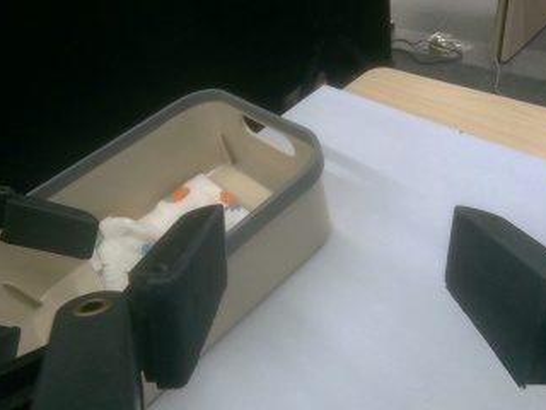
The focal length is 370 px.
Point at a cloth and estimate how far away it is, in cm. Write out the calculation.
Position in the image: (128, 236)
Opposite edges: (92, 265), (223, 192)
Apparent size = √((223 − 92)² + (265 − 192)²) = 150 px
Real size ≈ 13.4 cm
Depth = focal length × real size ÷ apparent size = 370 × 13.4 ÷ 150 = 33.1 cm
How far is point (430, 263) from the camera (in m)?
0.278
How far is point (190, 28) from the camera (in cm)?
103.7
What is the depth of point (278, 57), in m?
1.335
